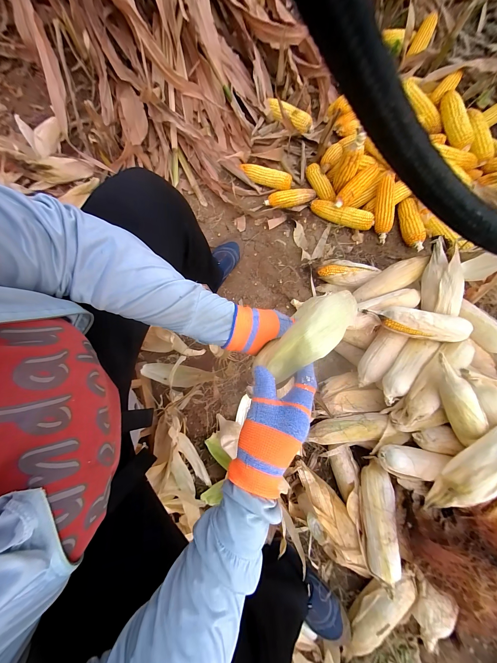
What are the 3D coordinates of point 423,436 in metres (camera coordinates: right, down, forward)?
(0.392, 0.235, 0.521)

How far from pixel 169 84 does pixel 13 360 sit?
3.221 feet

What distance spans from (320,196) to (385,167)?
20.4 centimetres

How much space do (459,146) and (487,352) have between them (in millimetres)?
651

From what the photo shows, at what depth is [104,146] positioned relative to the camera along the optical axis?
2.458ft

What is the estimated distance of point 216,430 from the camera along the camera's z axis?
59.5 cm

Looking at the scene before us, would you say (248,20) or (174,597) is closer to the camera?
(174,597)

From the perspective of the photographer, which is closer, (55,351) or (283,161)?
(55,351)

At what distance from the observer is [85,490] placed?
191 mm

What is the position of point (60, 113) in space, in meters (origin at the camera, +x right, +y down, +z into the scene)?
(-0.553, -0.639, 0.684)

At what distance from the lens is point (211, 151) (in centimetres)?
79.9

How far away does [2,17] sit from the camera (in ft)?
2.711

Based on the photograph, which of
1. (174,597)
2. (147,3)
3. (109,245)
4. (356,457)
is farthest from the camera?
(147,3)

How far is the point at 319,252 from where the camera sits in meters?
0.774

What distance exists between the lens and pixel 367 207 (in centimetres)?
78.1

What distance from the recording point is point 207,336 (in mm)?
313

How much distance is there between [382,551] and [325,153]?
1091 mm

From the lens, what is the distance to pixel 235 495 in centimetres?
21.7

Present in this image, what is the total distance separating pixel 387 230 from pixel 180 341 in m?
0.720

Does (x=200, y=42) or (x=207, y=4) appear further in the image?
(x=200, y=42)

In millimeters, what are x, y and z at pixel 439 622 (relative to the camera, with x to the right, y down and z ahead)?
(362, 549, 441)

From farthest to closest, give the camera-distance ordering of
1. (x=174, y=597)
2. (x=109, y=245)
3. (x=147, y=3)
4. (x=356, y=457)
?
(x=147, y=3) > (x=356, y=457) > (x=109, y=245) > (x=174, y=597)

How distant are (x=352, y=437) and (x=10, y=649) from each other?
57.7 centimetres
